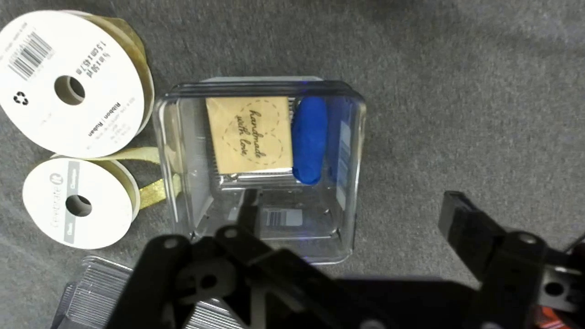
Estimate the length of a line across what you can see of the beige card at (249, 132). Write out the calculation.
Physical size ≈ 4.9 cm
Endpoints: (212, 136), (290, 128)
Size in the image = sqrt((290 - 212)^2 + (136 - 128)^2) = 78 px
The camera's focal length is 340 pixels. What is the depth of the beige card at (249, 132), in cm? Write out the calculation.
Depth = focal length * physical size / size in the image = 340 * 4.9 / 78 = 21.4 cm
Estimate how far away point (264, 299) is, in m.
0.10
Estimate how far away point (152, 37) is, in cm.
23.5
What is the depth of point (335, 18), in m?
0.23
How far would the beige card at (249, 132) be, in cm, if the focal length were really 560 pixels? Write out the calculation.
Depth = focal length * physical size / size in the image = 560 * 4.9 / 78 = 35.2 cm
